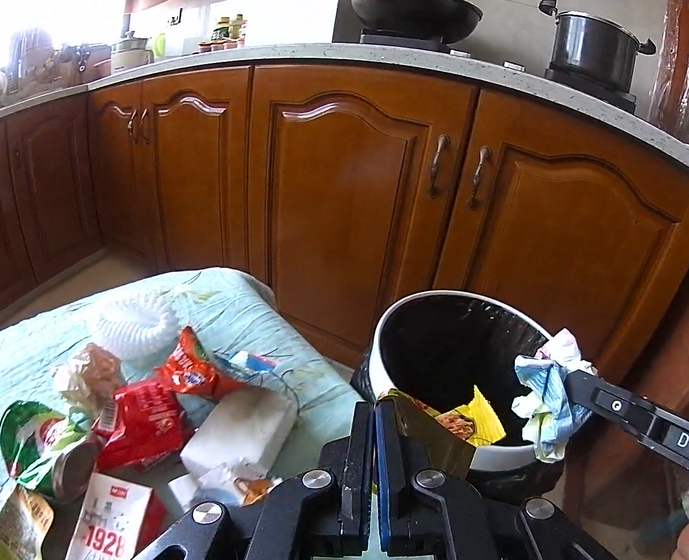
1. How far is the white trash bin at (389,320) to point (254,495)?
Approximately 21 cm
2. At which pixel can you see the light green floral cloth, and how far away, in cm?
(248,299), 36 cm
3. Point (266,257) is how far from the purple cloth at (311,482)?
I'd need a view that shows the purple cloth, and this one doesn't.
